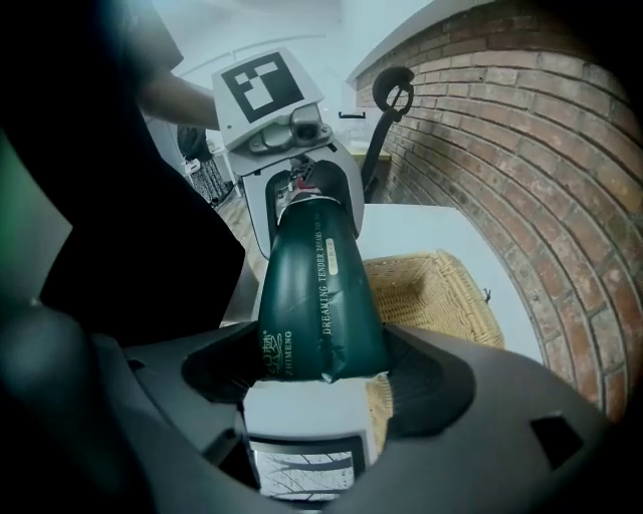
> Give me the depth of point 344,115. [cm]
Close to 74.9cm.
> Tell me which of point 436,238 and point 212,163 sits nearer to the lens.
It's point 436,238.
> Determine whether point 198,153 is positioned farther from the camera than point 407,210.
Yes
